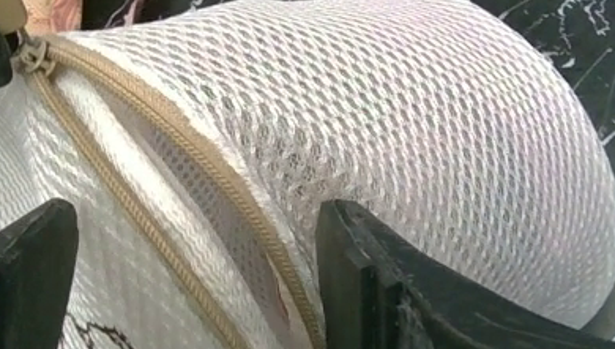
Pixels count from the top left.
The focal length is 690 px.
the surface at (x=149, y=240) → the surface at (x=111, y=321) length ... 2.6 centimeters.
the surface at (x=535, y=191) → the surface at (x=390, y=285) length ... 11.0 centimeters.
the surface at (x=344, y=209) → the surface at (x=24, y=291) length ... 6.1 centimeters.
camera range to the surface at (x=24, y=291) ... 10.3 centimeters.
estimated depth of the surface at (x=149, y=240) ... 12.9 centimeters.
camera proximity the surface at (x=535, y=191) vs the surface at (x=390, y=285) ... The surface at (x=390, y=285).
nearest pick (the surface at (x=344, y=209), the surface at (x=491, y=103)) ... The surface at (x=344, y=209).
